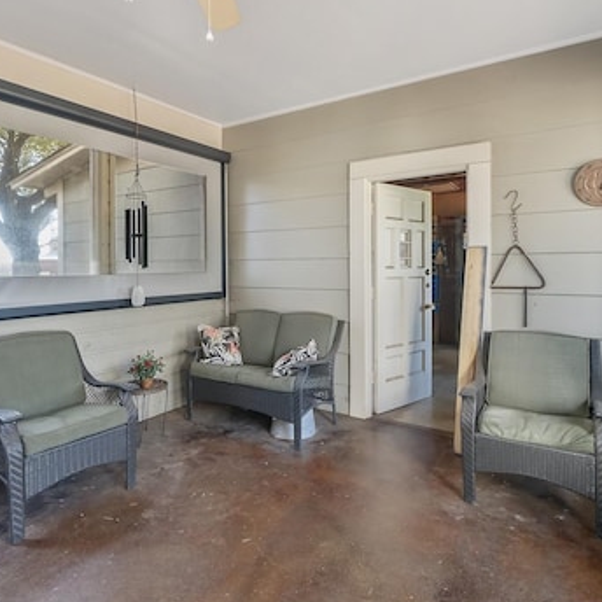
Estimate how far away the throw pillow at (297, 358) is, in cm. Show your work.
Opposite edges: (271, 374), (317, 345)
Real size ≈ 41.1 cm
Apparent size = sqrt((317 - 271)^2 + (374 - 345)^2) = 54 px
Focal length ≈ 460 px
Distance = focal length * real size / apparent size = 460 * 41.1 / 54 = 350.1 cm
